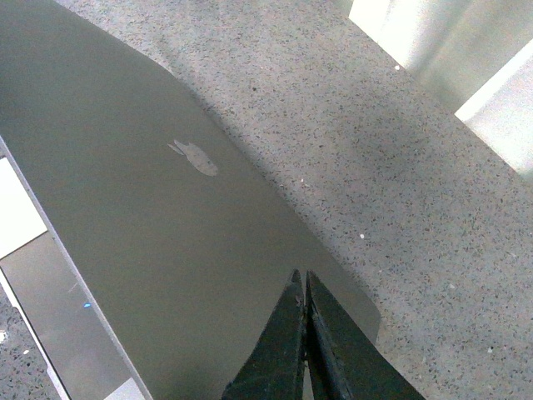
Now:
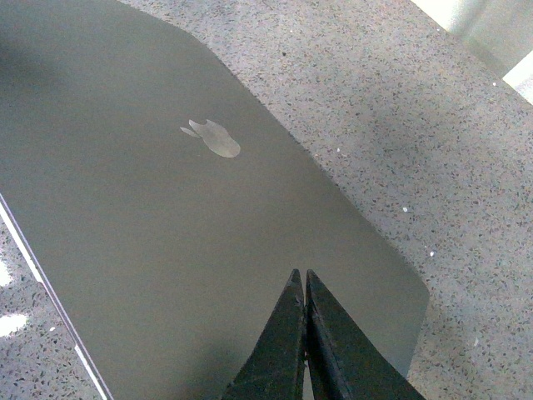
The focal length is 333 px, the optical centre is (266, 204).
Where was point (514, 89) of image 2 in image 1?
[464, 124]
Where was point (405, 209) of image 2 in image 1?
[362, 236]
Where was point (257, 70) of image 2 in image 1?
[229, 104]
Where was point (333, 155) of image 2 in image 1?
[297, 185]
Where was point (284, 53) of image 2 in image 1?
[254, 88]
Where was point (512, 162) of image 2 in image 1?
[461, 192]
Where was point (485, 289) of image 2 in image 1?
[433, 310]
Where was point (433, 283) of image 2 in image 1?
[386, 305]
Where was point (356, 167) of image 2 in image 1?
[317, 197]
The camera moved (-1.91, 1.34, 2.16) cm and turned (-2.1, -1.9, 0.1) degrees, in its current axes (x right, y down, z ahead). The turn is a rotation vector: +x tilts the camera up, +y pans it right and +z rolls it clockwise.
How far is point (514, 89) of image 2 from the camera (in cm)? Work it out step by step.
Match in image 1: (464, 124)
Lens distortion: small
With the camera's turn undone = (464, 124) rotated by (2.1, 1.9, -0.1) degrees = (481, 109)
Parallax in x = 481 − 514 = -33 px
Pixels from centre = 481 − 266 = 215 px
Depth = (focal length × move right − pixels from centre × move ahead) / parallax = (333 × (-1.91) − 215 × 2.16) / (-33) = (-636.03 − 464.4) / (-33) = -1100.43 / (-33) = 33.3 cm
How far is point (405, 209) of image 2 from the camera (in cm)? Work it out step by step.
Match in image 1: (362, 236)
Lens distortion: small
With the camera's turn undone = (362, 236) rotated by (2.1, 1.9, -0.1) degrees = (374, 224)
Parallax in x = 374 − 405 = -31 px
Pixels from centre = 374 − 266 = 108 px
Depth = (focal length × move right − pixels from centre × move ahead) / parallax = (333 × (-1.91) − 108 × 2.16) / (-31) = (-636.03 − 233.28) / (-31) = -869.31 / (-31) = 28.0 cm
